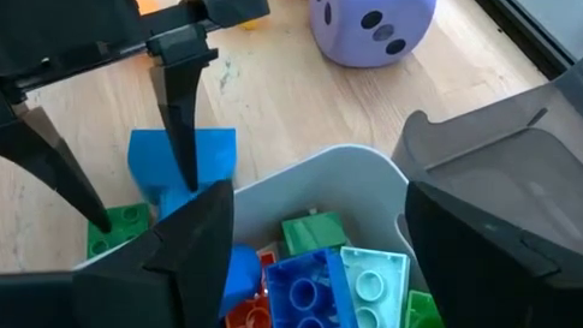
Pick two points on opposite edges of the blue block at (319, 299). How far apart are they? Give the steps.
True span ≈ 3.4 cm
Edges: (271, 306), (349, 295)
Span in pixels = √((349 - 271)² + (306 - 295)²) = 79 px
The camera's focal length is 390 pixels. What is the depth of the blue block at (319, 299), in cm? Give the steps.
Distance = focal length × true span / span in pixels = 390 × 3.4 / 79 = 16.8 cm
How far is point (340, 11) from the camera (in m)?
0.278
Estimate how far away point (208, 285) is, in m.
0.080
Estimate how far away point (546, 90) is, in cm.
27.0
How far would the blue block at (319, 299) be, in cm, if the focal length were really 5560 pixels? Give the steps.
Distance = focal length × true span / span in pixels = 5560 × 3.4 / 79 = 239.3 cm
